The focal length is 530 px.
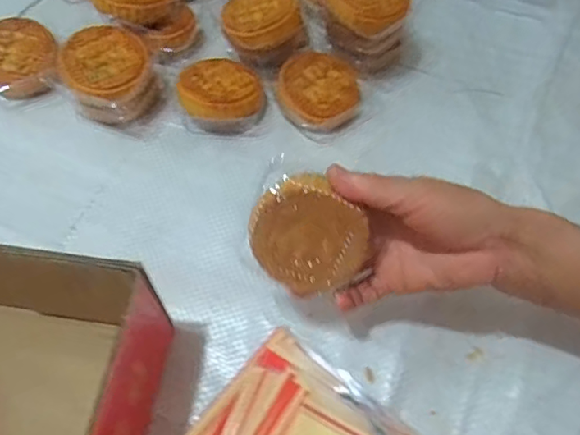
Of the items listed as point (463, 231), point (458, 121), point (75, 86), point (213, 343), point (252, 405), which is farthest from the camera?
point (458, 121)

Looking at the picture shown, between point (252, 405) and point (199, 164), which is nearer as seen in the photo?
point (252, 405)

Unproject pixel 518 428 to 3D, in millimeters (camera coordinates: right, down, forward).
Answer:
(154, 142, 353)

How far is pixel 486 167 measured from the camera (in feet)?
1.532

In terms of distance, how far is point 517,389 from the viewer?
0.366 m

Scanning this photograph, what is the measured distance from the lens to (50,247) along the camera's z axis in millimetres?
422

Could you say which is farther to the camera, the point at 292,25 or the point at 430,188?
the point at 292,25

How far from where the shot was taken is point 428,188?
0.302 meters

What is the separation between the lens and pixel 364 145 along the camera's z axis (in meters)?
0.478

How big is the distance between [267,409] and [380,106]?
30.2 centimetres

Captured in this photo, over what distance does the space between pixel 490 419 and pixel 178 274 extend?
25.1cm

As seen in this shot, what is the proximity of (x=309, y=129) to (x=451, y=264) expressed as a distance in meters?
0.208

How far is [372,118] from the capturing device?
0.496 meters

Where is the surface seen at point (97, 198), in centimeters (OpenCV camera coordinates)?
(-16.4, -1.6, 44.9)

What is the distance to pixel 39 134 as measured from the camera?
48.5 cm

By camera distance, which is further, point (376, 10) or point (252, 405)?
point (376, 10)

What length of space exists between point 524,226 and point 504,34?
1.077 feet

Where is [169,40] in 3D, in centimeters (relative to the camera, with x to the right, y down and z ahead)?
(-11.7, -17.1, 51.0)

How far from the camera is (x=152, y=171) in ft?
1.521

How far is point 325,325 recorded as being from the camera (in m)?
0.390

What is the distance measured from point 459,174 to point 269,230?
0.742 ft

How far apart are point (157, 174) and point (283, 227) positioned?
192mm

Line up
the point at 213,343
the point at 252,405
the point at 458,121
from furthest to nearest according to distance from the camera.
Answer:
the point at 458,121 > the point at 213,343 > the point at 252,405
